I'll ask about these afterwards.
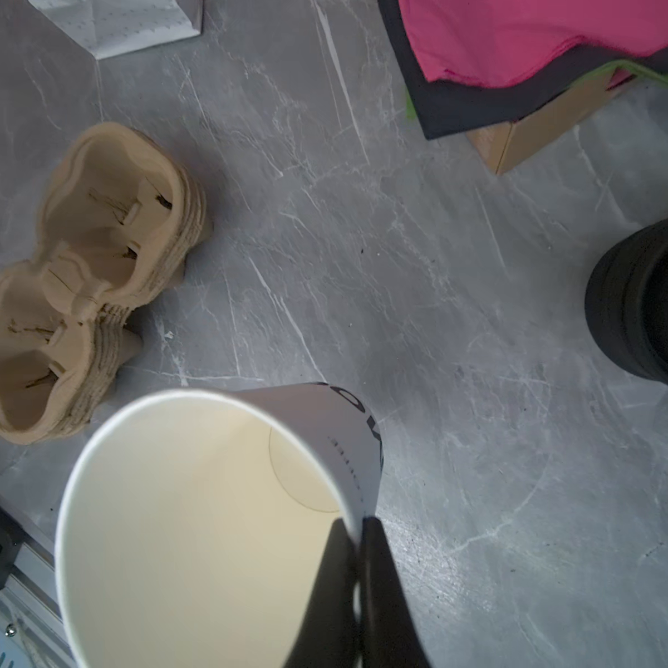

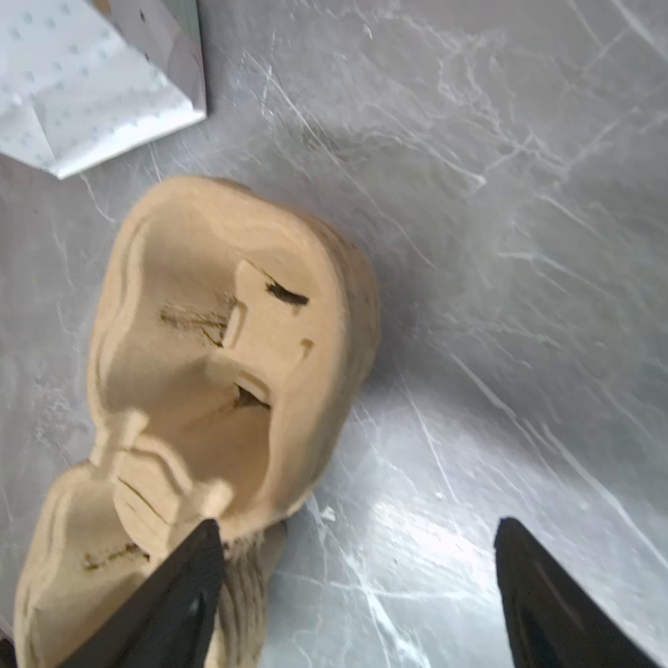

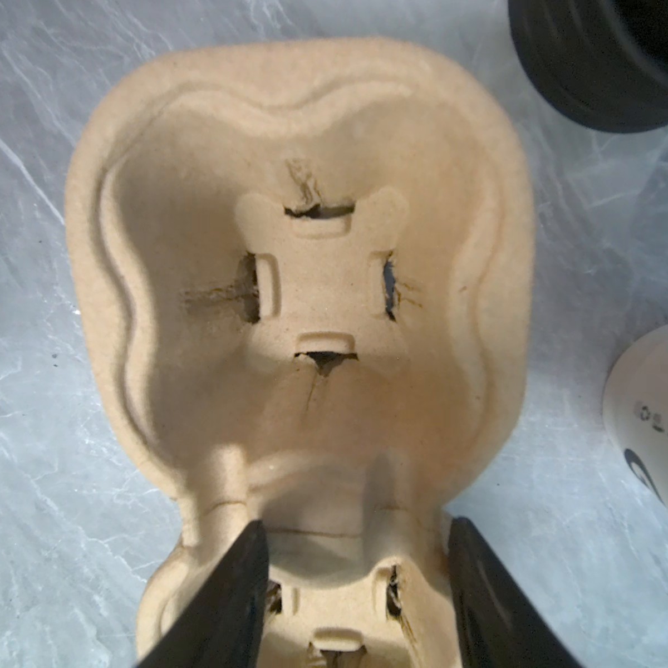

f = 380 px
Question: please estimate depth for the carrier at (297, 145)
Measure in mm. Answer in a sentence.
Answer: In this image, the depth of the carrier at (297, 145) is roughly 86 mm.

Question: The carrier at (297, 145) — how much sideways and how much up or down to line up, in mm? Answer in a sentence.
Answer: Lining the jaws up with the carrier at (297, 145) requires a translation of 12 mm left and 83 mm up.

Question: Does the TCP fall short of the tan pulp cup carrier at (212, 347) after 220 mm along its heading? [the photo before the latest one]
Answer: no

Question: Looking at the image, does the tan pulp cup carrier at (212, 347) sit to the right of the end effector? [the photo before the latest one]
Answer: no

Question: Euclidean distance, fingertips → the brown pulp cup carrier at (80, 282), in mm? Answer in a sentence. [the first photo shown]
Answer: The distance separating the brown pulp cup carrier at (80, 282) from the fingertips is 256 mm.

